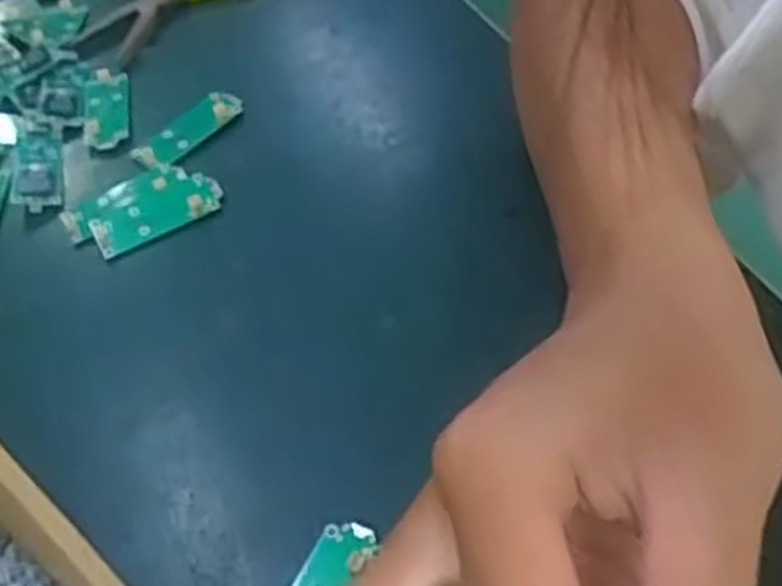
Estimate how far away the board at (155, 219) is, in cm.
38.9
